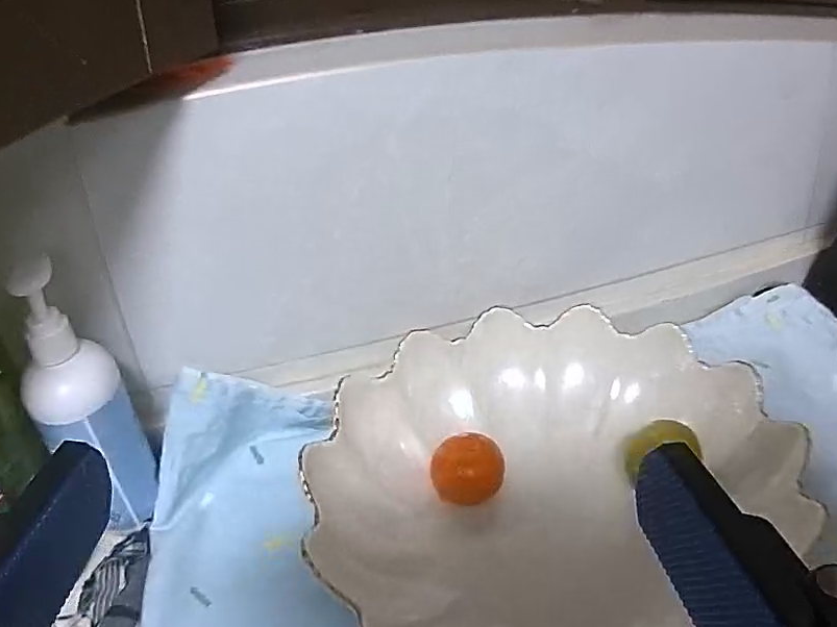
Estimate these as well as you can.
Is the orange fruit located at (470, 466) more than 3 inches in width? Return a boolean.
False
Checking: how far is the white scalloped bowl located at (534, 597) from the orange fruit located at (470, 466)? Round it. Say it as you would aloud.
Three inches
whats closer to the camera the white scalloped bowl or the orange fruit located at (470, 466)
The white scalloped bowl
